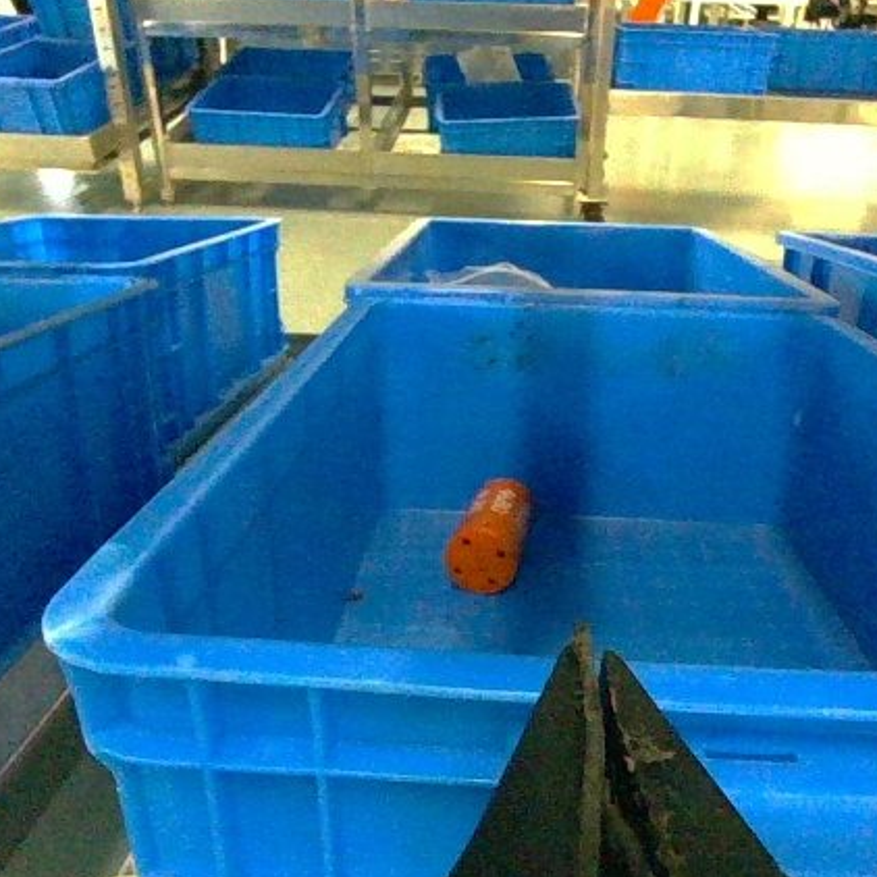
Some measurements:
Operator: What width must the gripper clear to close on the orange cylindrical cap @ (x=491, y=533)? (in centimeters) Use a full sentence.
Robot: For the orange cylindrical cap @ (x=491, y=533), the width is 4.1 centimeters.
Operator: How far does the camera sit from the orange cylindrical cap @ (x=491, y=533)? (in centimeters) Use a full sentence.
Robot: Looking through the camera, the orange cylindrical cap @ (x=491, y=533) is about 49.9 centimeters away.
